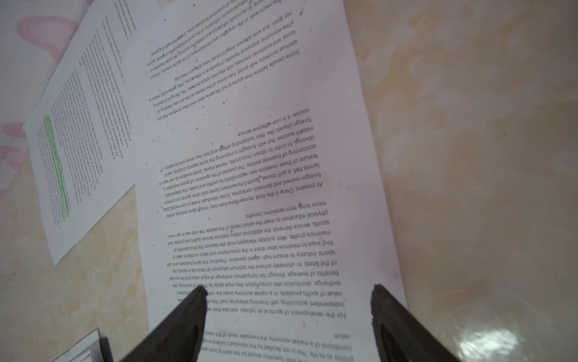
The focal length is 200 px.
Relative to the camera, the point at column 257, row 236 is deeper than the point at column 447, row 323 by 4.4 centimeters.
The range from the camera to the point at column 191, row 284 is 16.4 centimeters.
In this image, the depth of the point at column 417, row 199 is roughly 10.5 centimeters.
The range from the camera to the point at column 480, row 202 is 9.4 centimeters.
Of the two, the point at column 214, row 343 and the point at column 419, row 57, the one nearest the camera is the point at column 419, row 57.
